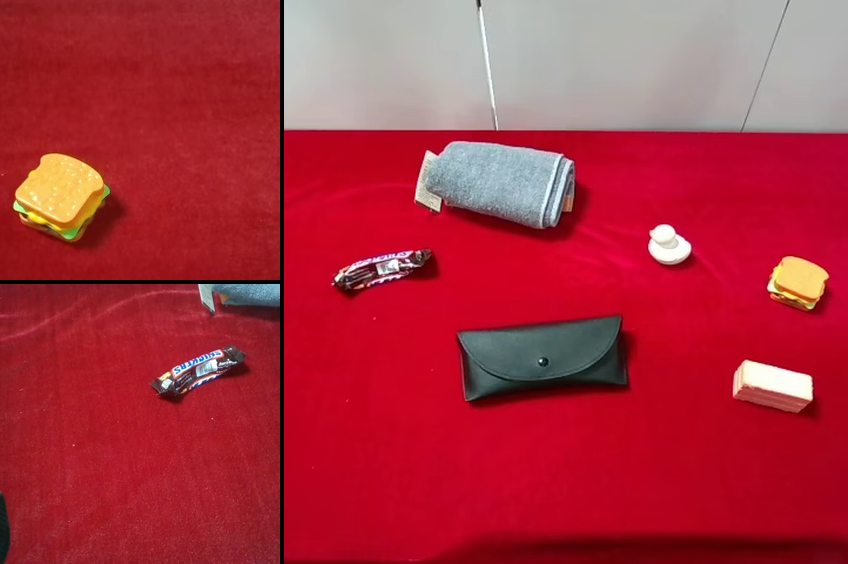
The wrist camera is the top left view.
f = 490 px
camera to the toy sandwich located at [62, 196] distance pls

388 millimeters

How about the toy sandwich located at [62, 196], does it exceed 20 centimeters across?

no

